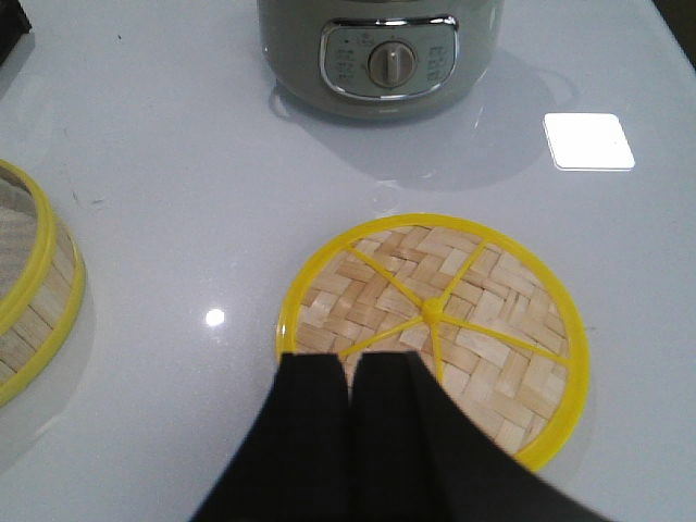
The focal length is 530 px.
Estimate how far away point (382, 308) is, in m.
0.381
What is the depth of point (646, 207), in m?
0.483
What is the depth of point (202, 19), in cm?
67.8
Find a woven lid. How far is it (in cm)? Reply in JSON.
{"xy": [440, 287], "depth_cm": 38.9}
